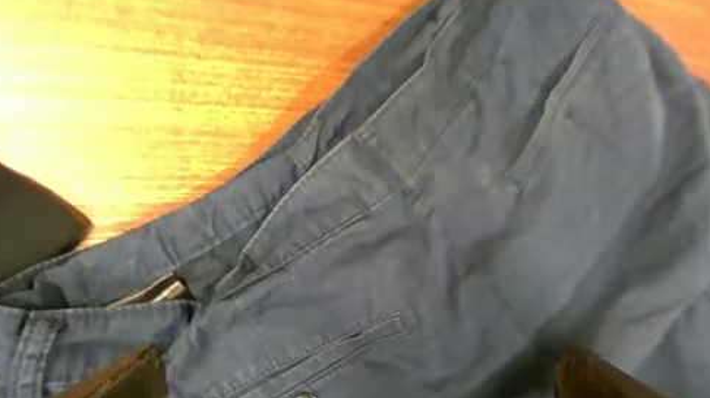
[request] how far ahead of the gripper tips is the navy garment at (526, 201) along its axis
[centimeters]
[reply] 18.6 cm.
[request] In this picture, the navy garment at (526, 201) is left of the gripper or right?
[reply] Right.
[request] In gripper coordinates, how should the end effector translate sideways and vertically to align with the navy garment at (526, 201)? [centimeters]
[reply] 9.7 cm right / 5.5 cm down.
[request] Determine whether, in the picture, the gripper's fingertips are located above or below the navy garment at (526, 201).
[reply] Below.
